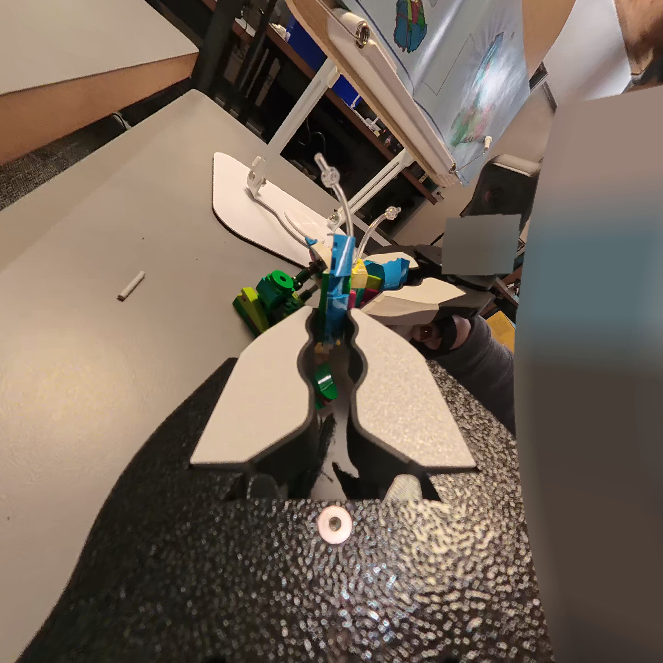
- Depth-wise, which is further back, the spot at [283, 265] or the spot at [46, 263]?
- Seen from the camera, of the spot at [283, 265] and the spot at [46, 263] the further one is the spot at [283, 265].
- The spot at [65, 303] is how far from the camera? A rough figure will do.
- The depth of the spot at [65, 303] is 13 cm.
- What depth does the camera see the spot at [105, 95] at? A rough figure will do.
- The distance between the lens and the spot at [105, 95] is 19 cm.
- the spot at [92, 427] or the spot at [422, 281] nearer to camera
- In the comparison between the spot at [92, 427] and the spot at [422, 281], the closer to the camera is the spot at [92, 427].
